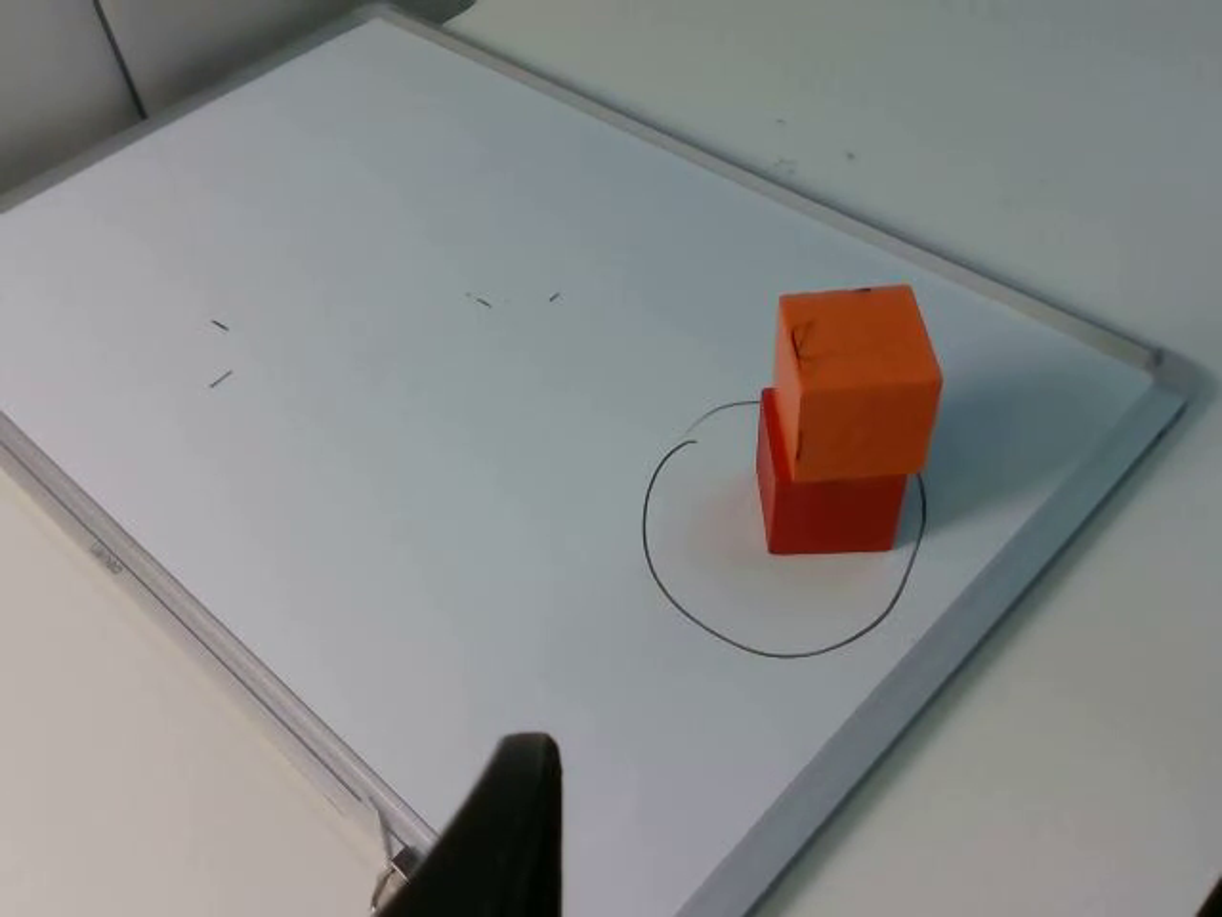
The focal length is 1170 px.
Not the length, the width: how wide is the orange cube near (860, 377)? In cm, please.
Roughly 6 cm
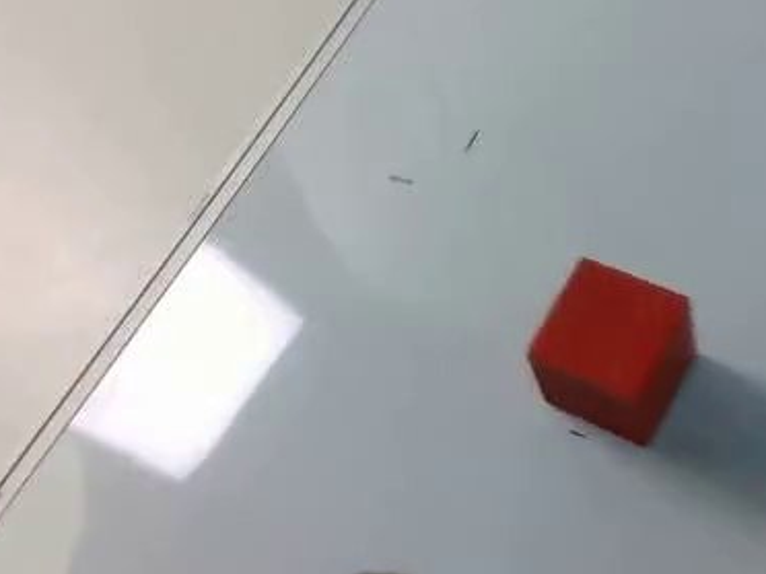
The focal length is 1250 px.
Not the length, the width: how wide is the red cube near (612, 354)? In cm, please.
Roughly 6 cm
